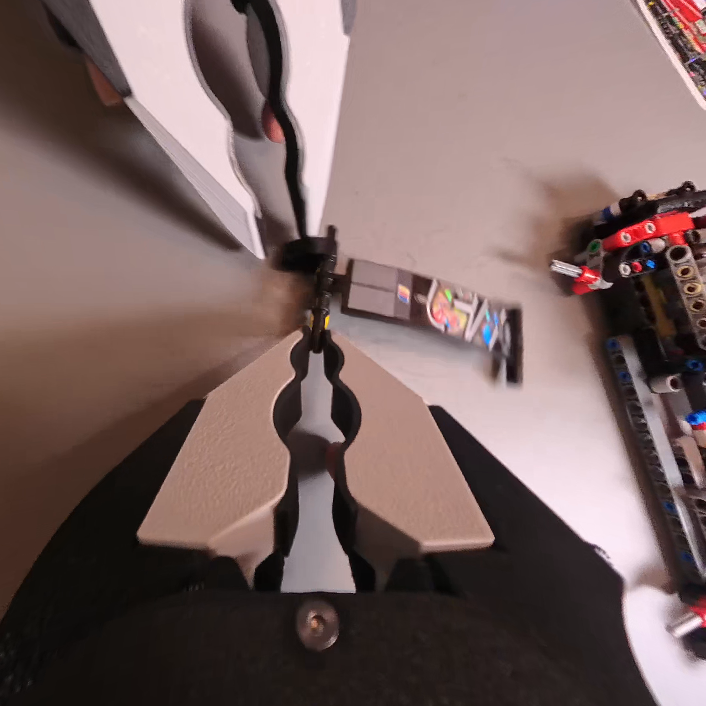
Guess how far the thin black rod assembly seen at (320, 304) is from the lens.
Around 14.6 cm.

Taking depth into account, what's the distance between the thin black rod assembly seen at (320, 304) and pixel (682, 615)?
Around 20.6 cm.

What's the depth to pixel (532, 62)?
Around 22.5 cm.

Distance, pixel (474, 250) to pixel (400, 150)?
Around 6.2 cm.

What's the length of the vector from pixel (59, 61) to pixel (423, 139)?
Around 16.5 cm.

